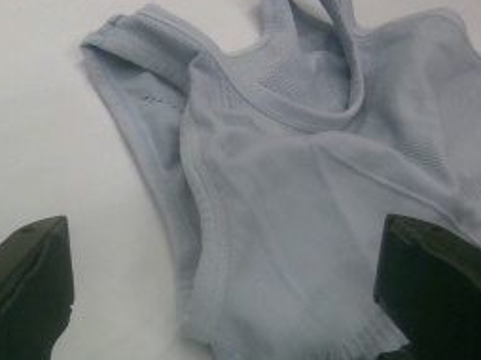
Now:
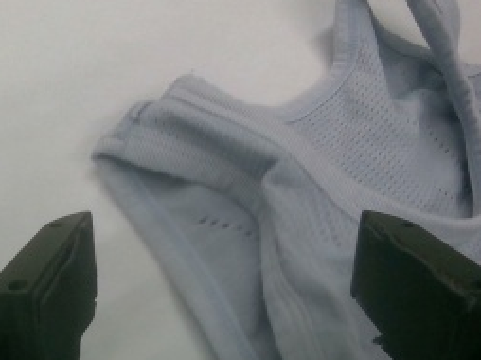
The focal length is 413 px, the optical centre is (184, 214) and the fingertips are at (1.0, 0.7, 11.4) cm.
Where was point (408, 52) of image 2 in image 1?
[319, 27]
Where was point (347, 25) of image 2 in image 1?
[271, 3]
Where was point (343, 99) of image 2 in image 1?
[267, 49]
